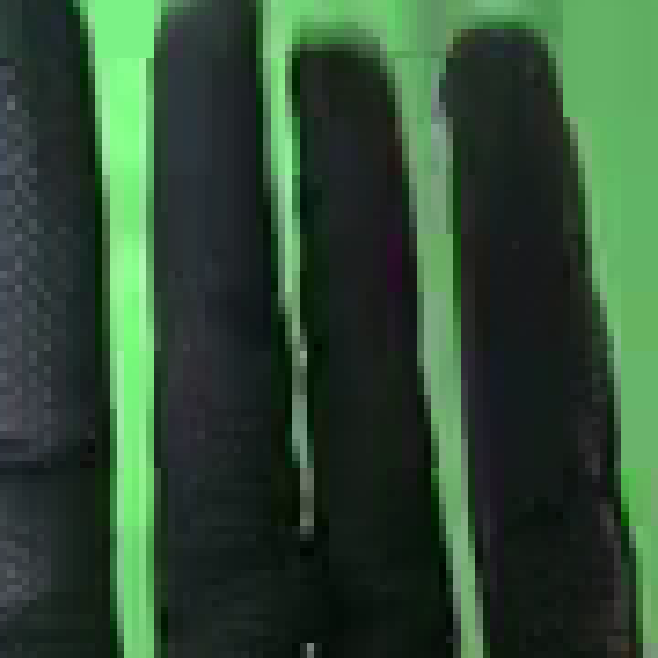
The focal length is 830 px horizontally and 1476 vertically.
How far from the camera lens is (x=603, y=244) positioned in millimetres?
1330

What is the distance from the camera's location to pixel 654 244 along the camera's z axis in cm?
135.4

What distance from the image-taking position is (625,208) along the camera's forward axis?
1.33m

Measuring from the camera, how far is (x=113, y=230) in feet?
3.73

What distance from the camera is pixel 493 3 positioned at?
3.985 ft

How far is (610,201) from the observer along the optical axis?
1.32 metres
